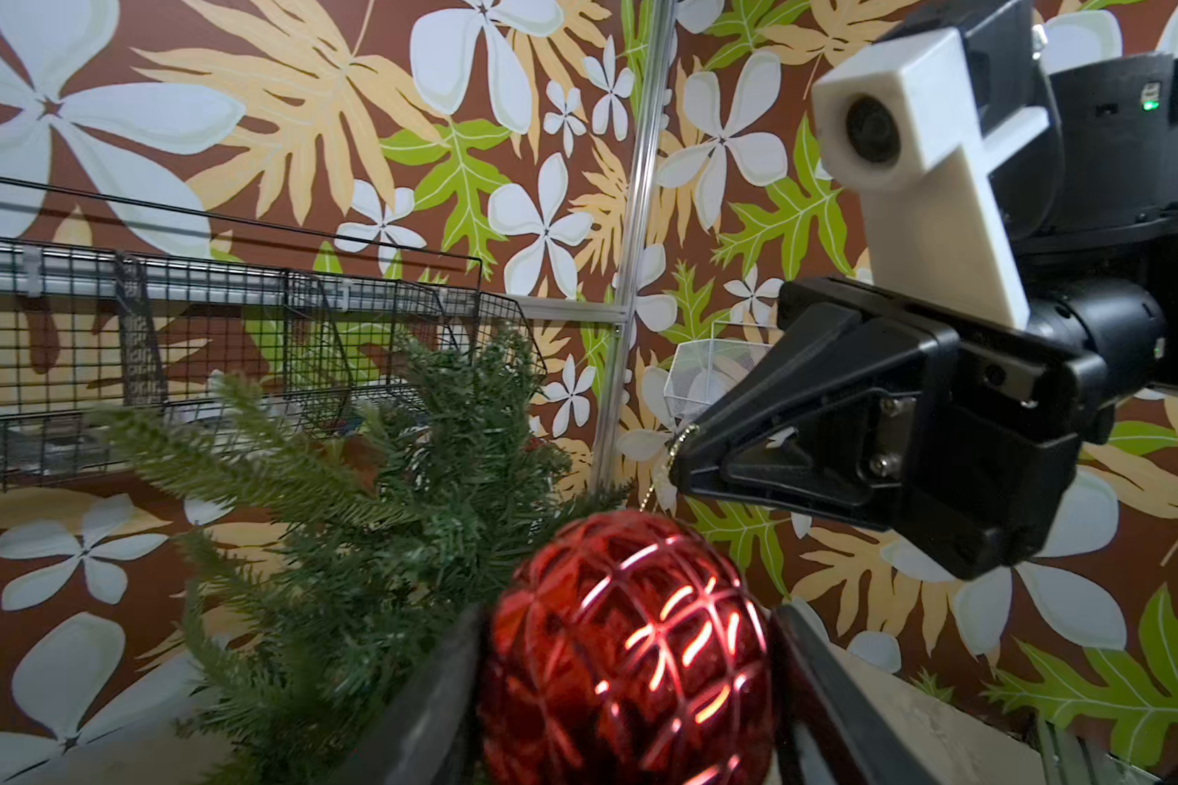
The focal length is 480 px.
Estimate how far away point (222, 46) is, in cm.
40.7
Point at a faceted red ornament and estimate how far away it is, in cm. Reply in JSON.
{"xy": [626, 672], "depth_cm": 6.8}
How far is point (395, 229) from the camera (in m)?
0.562
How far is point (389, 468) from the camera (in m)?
0.234
